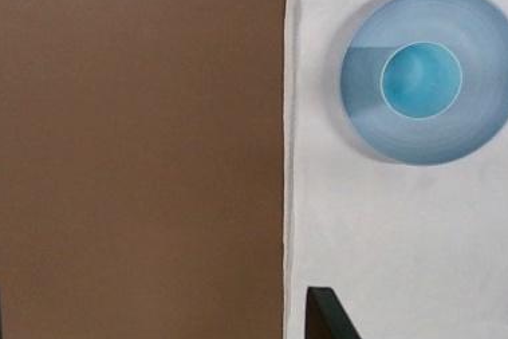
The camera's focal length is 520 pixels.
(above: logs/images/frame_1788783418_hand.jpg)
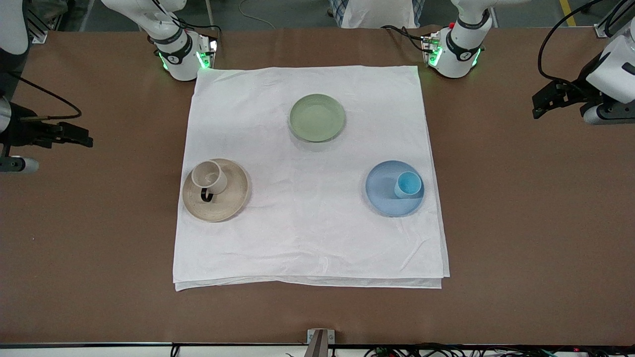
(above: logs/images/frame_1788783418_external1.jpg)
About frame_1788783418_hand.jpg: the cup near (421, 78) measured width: 8.7 centimeters
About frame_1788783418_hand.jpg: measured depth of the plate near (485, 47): 56.4 centimeters
